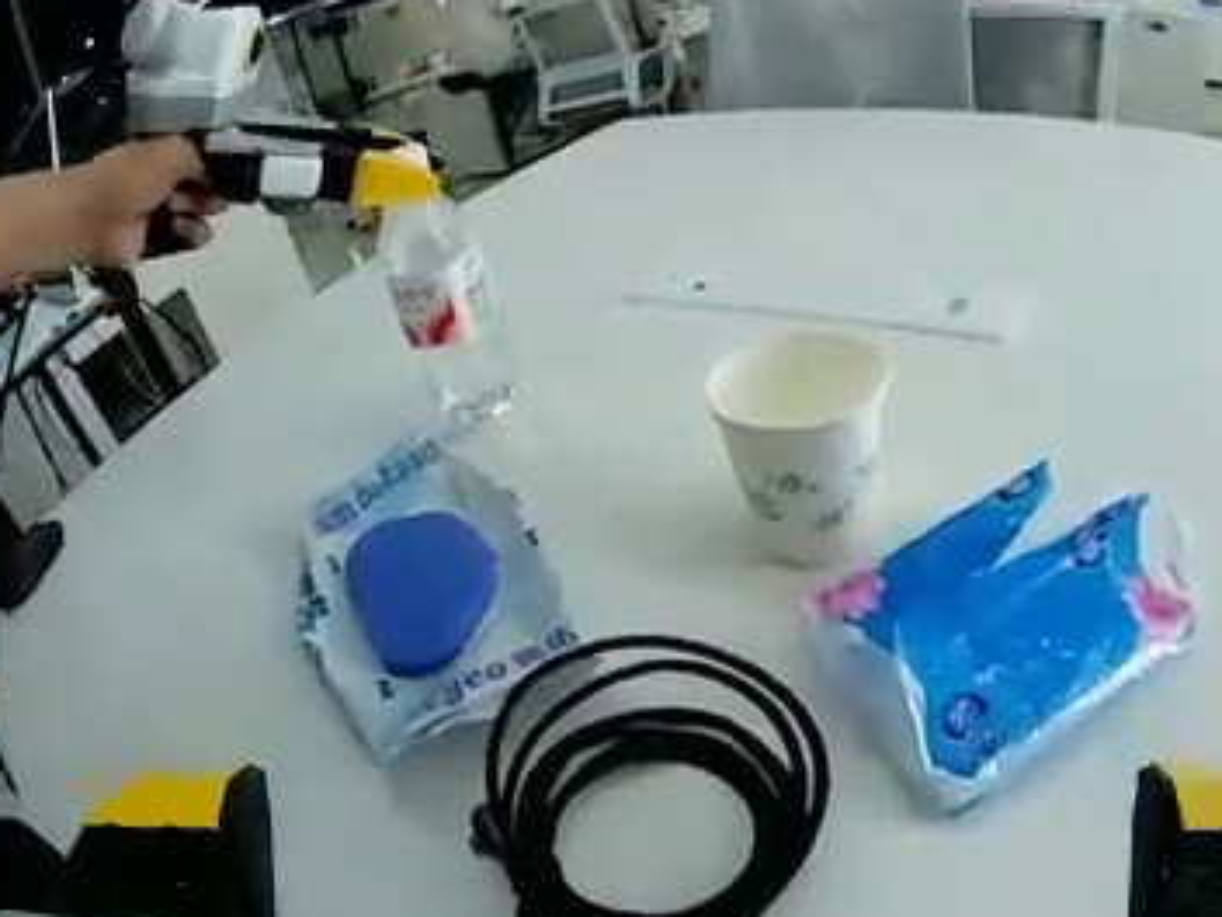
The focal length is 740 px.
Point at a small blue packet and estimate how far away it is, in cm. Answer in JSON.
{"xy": [963, 647], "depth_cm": 23.6}
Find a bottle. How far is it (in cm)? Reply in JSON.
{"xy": [432, 262], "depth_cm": 40.1}
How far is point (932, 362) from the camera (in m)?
0.436
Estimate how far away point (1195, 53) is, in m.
1.940
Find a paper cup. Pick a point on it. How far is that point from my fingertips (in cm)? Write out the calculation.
Where the fingertips would meet: at (744, 751), depth ~ 12.8 cm
Paper cup: at (796, 401), depth ~ 30.6 cm
Ahead = object depth - fingertip depth = 30.6 - 12.8 = 17.8 cm
Right of the fingertips ~ 3.6 cm
Down from the fingertips ~ -7.6 cm
Distance = sqrt(ahead**2 + right**2 + down**2) = sqrt(17.8**2 + 3.6**2 + (-7.6)**2) = 19.7 cm
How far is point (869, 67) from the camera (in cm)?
105.7
